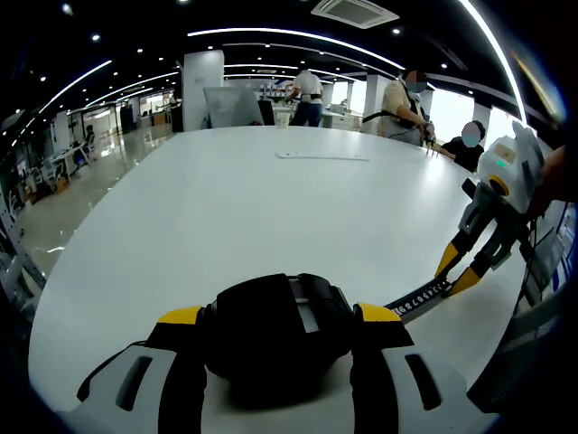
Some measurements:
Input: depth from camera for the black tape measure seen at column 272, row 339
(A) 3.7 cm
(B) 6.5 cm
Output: B
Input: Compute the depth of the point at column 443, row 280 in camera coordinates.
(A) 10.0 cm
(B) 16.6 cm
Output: B
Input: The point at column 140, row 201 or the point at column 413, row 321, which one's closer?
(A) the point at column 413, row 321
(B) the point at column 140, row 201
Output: A
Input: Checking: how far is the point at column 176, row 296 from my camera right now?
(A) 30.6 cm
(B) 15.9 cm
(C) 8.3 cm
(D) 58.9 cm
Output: B
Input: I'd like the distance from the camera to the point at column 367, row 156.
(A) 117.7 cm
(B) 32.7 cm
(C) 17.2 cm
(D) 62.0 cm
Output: D
